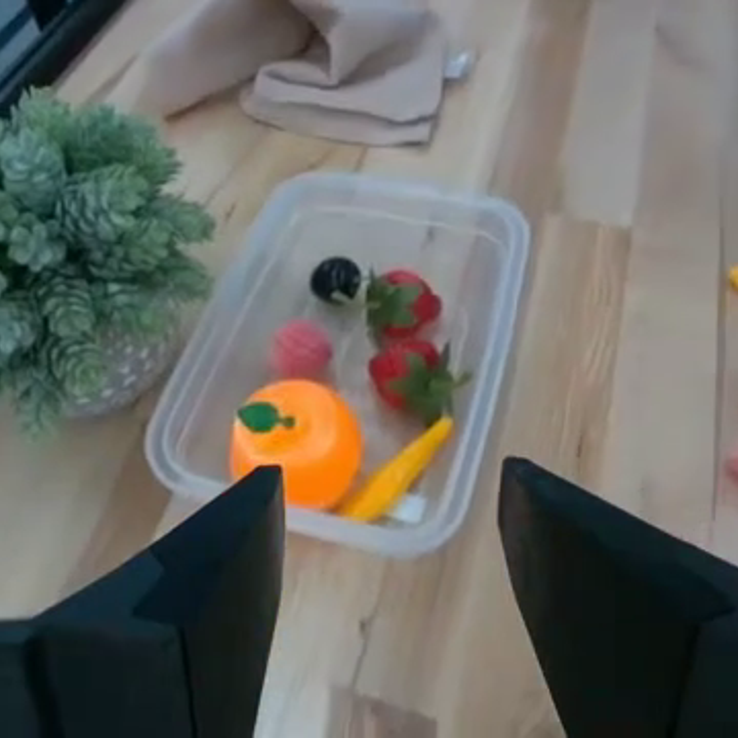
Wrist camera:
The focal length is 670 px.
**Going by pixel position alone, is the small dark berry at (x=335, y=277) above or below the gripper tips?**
Above

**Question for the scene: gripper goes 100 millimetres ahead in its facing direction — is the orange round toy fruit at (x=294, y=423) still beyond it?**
Yes

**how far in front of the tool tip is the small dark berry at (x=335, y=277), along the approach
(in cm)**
~22.6 centimetres

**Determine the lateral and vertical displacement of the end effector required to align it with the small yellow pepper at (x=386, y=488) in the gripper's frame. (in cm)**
Right 1.4 centimetres, down 8.2 centimetres

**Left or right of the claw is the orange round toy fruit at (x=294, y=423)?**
Left

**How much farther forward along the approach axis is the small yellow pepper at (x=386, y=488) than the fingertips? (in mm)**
~146 millimetres

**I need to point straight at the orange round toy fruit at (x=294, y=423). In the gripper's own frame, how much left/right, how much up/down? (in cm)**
Left 2.3 centimetres, down 4.8 centimetres

